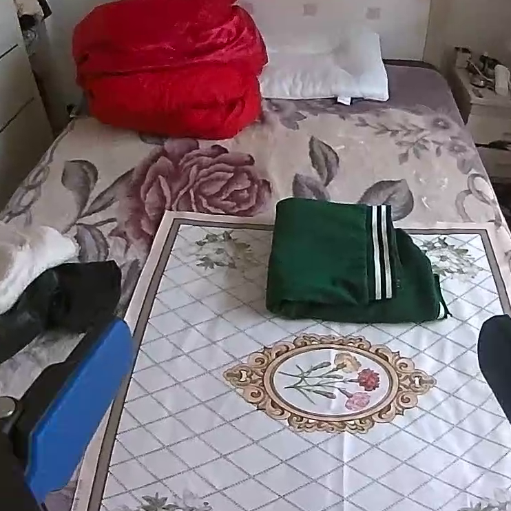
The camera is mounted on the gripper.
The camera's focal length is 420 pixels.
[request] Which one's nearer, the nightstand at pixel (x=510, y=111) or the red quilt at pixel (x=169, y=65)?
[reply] red quilt
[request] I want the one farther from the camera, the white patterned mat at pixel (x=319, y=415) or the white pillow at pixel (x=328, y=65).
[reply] white pillow
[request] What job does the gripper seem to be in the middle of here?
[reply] Folding clothes on a bed.
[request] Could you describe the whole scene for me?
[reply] A bed with a floral cover has a patterned cloth spread over it, and a folded green garment with striped trim lies on the cloth. A red bundle of bedding and a white pillow sit at the head of the bed, and dark and white fabric items are at the left edge. Parts of a gripper, one of them blue, show at the sides, and a cluttered bedside table stands in the back right.
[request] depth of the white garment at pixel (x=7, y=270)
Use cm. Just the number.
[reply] 69.4
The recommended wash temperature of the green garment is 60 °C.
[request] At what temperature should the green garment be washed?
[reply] The green garment should be washed at 60 °C.
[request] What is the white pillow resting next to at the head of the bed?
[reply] The white pillow is next to the bundled red bedding.
